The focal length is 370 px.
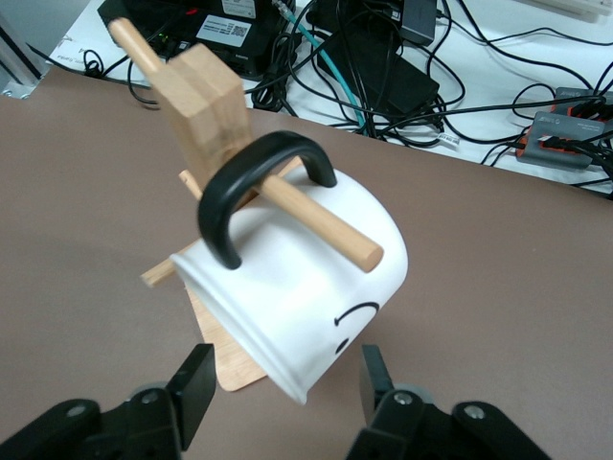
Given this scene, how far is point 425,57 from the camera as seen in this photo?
2.012 feet

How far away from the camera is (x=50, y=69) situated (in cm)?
57.5

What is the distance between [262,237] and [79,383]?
0.37 m

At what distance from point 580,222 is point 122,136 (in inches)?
25.56

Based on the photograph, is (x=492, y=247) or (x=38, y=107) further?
(x=38, y=107)

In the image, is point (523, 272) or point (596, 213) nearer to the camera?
point (523, 272)

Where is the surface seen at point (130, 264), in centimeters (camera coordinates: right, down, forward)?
(-22.0, 3.7, 45.6)

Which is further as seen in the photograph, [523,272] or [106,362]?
[523,272]

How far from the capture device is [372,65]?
0.56 metres

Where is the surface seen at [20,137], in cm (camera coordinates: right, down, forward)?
(-41.1, -13.7, 52.4)

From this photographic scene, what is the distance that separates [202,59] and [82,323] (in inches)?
15.89

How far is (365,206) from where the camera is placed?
0.17m

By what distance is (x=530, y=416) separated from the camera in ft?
1.31

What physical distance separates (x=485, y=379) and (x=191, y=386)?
388 millimetres

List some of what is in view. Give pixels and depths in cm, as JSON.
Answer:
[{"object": "cup", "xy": [287, 287], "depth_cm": 15.7}]

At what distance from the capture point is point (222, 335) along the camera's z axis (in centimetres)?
41.8

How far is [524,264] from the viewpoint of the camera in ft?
1.54

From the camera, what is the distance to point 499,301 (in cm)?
45.1
